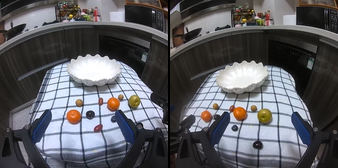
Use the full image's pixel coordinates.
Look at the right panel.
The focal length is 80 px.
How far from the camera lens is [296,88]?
0.644 meters

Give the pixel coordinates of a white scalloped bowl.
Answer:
[264,77]

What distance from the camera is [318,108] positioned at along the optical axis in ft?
1.402

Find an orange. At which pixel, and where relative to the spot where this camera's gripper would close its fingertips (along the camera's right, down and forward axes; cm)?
[240, 113], offset (-6.0, 5.2, 12.3)

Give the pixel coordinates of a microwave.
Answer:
(319, 18)

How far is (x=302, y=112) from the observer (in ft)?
0.814

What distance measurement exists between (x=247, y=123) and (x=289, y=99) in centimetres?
20.1

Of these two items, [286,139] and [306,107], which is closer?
[286,139]

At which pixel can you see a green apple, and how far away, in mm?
(264, 117), 227 mm

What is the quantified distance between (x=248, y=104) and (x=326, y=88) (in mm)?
478

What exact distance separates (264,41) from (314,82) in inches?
27.96

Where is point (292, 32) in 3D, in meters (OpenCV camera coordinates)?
(0.287, -0.411, 0.471)

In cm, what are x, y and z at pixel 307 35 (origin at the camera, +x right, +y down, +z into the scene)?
(34.0, -33.4, 36.6)

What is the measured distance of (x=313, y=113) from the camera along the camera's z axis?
18.67 inches

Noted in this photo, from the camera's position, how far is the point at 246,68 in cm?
52.5

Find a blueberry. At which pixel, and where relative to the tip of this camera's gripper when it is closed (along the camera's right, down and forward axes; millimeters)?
[234, 128], offset (-77, 96, 98)

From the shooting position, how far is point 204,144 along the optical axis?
4.4 centimetres

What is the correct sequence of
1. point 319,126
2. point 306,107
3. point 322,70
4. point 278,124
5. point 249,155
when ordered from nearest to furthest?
point 249,155
point 278,124
point 306,107
point 322,70
point 319,126

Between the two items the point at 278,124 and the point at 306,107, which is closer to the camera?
the point at 278,124

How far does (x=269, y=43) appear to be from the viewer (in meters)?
0.819

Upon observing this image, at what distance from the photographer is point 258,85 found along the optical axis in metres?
0.353

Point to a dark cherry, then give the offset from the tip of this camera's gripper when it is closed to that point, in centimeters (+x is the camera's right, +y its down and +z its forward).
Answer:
[258, 144], offset (-0.5, 11.9, 4.3)

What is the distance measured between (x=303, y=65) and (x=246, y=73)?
0.419 meters
